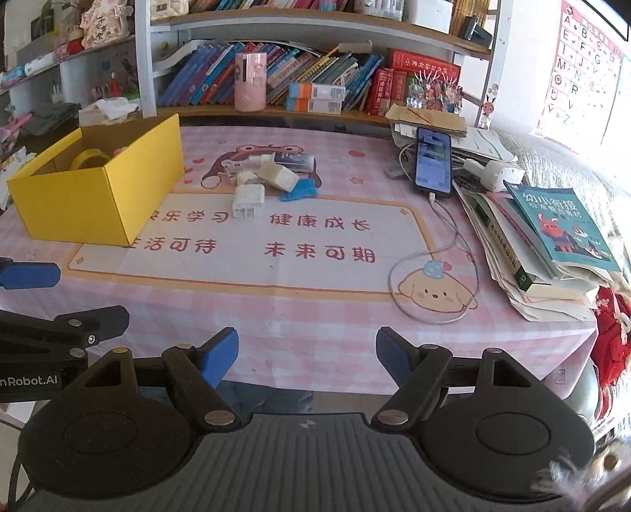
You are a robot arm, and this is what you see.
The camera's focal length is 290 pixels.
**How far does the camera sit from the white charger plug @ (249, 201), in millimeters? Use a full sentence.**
The white charger plug @ (249, 201) lies at roughly 392mm from the camera.

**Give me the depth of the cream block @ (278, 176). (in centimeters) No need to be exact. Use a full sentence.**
The estimated depth of the cream block @ (278, 176) from the camera is 42cm.

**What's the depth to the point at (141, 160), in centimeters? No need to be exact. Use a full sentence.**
Relative to the camera, the point at (141, 160) sits at a depth of 34cm.

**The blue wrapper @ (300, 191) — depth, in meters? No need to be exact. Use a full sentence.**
Relative to the camera, the blue wrapper @ (300, 191) sits at a depth of 0.45m.

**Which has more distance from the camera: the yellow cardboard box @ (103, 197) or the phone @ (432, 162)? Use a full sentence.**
From the camera's viewpoint, the farther of the phone @ (432, 162) and the yellow cardboard box @ (103, 197) is the phone.

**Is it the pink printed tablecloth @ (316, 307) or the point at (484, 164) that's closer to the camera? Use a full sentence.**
In the depth comparison of the pink printed tablecloth @ (316, 307) and the point at (484, 164), the closer one is the pink printed tablecloth @ (316, 307).

